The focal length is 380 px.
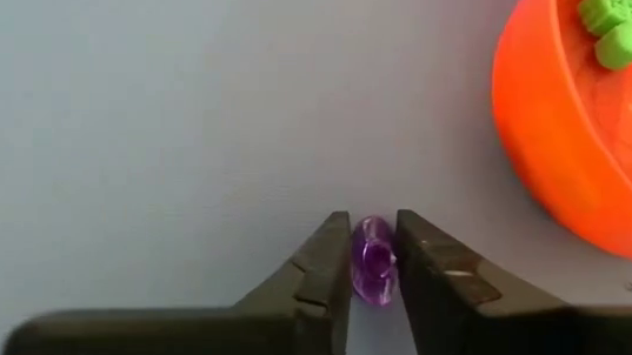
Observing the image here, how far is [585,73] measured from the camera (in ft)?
0.39

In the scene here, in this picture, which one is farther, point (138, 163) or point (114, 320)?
point (138, 163)

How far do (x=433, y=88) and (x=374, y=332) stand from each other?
7.4 cm

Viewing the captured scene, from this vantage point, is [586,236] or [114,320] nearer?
[114,320]

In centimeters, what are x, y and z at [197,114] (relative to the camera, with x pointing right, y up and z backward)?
(-3.4, 1.8, -11.0)

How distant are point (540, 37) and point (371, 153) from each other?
0.169 ft

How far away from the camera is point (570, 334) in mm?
36

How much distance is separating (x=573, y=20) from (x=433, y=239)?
0.10 m

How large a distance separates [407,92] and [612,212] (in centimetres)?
6.2

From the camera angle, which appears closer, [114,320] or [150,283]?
[114,320]

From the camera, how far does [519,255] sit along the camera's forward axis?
110 mm

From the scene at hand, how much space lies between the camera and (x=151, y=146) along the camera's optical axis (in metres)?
0.11

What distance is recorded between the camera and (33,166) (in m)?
0.10

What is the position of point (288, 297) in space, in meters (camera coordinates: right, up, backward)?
(-0.004, -0.019, -0.062)

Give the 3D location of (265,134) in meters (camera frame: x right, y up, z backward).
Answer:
(-0.014, 0.012, -0.111)

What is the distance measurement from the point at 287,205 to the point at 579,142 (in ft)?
0.23

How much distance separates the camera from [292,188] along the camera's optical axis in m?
0.11

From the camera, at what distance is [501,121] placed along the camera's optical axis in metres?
0.11

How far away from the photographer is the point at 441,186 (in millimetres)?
112

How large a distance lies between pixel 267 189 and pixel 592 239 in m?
0.09

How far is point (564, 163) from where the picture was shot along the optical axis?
0.08 meters
